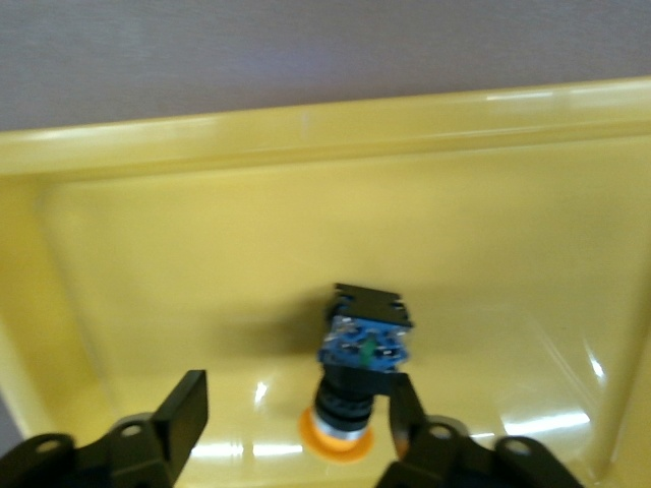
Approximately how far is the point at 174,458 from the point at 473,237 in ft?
0.48

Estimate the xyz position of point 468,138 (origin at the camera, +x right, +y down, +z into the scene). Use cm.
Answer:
(5.7, -4.4, 16.0)

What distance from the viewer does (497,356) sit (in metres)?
0.21

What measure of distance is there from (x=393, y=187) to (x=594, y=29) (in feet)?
0.31

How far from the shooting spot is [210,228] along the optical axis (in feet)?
0.58

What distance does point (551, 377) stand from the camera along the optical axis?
0.700ft

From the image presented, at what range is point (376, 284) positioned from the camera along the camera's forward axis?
0.19 meters

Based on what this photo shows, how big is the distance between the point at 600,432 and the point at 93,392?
285mm

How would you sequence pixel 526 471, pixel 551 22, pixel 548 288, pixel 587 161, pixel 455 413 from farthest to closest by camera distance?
pixel 455 413 > pixel 548 288 > pixel 587 161 > pixel 551 22 > pixel 526 471

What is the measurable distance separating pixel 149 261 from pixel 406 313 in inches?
4.69

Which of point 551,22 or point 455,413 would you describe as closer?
point 551,22

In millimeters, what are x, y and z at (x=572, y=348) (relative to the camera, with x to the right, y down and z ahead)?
(129, 54, 206)

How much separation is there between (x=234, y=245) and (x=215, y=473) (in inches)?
5.94

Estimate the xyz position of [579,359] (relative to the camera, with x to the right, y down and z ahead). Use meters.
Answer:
(0.135, 0.061, 0.209)

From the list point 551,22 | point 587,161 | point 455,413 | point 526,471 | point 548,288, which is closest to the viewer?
point 526,471

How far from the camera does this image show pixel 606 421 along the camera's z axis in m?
0.23

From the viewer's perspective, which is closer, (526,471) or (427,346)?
(526,471)

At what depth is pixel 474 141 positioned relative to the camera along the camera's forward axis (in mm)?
162

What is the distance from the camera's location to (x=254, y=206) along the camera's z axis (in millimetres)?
172

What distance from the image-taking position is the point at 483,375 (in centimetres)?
21.1

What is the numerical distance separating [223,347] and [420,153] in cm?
13.4

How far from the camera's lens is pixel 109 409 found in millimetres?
210

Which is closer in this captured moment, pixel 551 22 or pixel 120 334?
pixel 551 22
